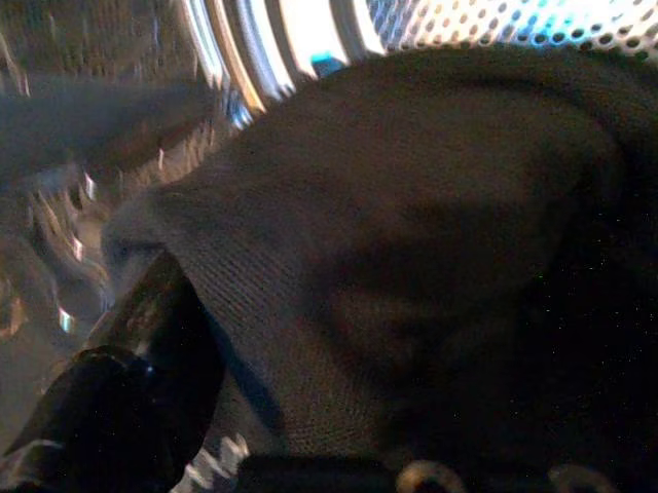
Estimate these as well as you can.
Which of point (143, 240) or the perforated drum wall seen at (494, 22) is the shorter distance from the camera? It may not be in the frame, in which case answer "can't see it". Point (143, 240)
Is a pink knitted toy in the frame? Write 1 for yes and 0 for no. 0
